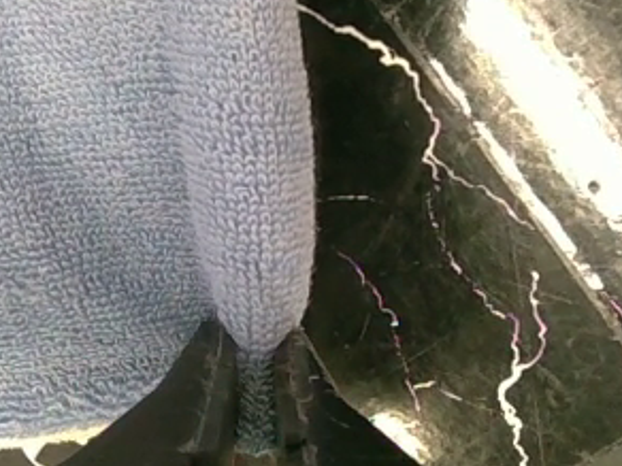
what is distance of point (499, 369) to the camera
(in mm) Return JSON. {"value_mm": 153}
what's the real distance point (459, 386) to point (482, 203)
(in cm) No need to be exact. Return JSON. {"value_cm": 3}
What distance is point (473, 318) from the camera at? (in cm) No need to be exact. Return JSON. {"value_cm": 15}
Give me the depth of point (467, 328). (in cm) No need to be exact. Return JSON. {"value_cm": 15}
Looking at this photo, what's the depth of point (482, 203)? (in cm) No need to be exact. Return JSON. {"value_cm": 14}
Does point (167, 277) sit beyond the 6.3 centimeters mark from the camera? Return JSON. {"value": true}
